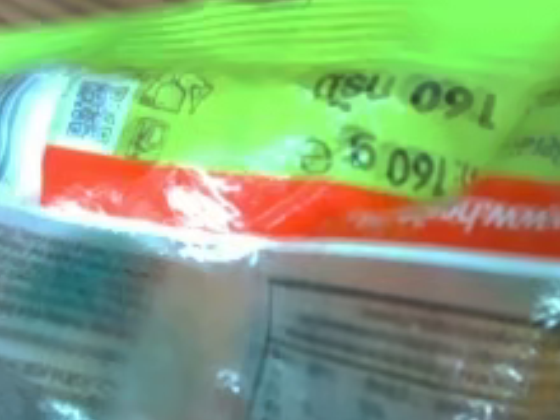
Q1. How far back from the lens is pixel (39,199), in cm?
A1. 12.2 cm

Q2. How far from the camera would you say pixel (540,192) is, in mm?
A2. 88 mm

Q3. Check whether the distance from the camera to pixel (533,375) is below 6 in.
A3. yes

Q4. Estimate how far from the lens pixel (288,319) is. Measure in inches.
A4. 4.0 in

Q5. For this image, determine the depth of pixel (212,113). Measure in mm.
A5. 107 mm

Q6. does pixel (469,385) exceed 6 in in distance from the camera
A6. no

